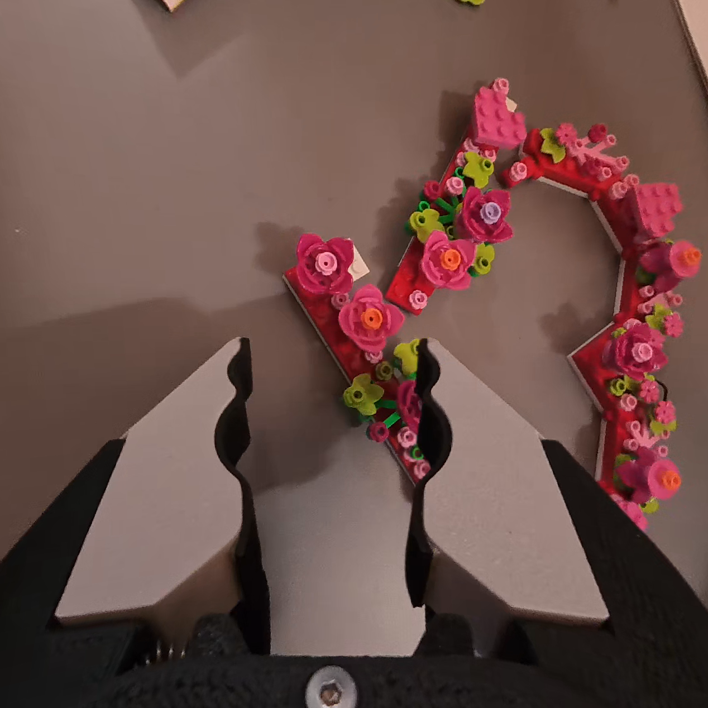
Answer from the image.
**Question:** What's the depth to pixel 607,555 (cm)? No need to be exact. Leave out the unit.
**Answer:** 7

**Question:** Which object has the greater depth, pixel 436,583 or pixel 374,445?
**Answer:** pixel 374,445

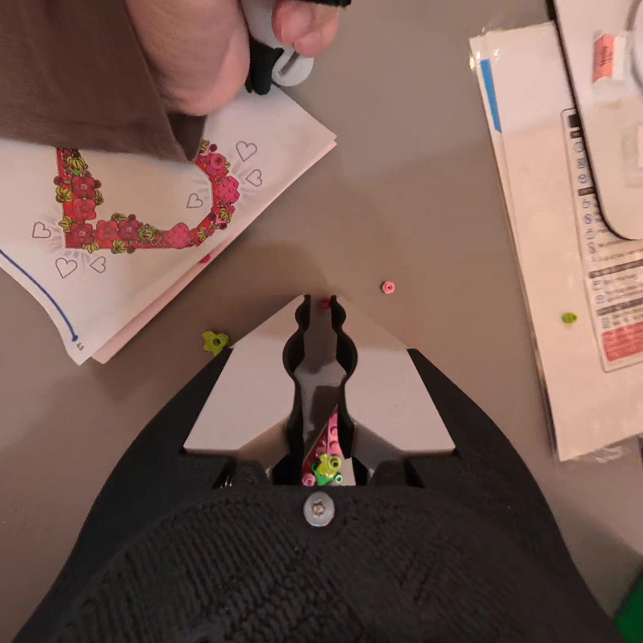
**Question:** What's the depth to pixel 478,150 (cm)? No need to be exact. Leave out the unit.
**Answer:** 17

**Question:** Which object has the greater depth, pixel 505,77 or pixel 33,232?
**Answer:** pixel 505,77

